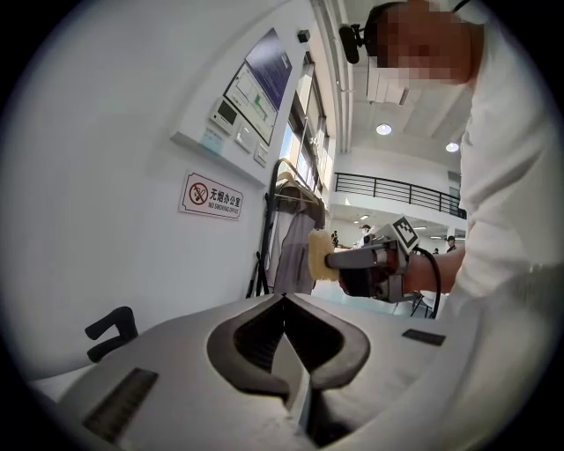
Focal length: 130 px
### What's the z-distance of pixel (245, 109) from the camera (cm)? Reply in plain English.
Pixel (245, 109) is at a depth of 36.8 centimetres.

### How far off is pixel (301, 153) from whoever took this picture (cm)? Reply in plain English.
Looking through the camera, pixel (301, 153) is about 202.3 centimetres away.

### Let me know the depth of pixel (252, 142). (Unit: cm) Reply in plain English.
The depth of pixel (252, 142) is 44.6 centimetres.

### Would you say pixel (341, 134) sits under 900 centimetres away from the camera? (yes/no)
Yes.

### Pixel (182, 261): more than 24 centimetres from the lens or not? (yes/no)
Yes.

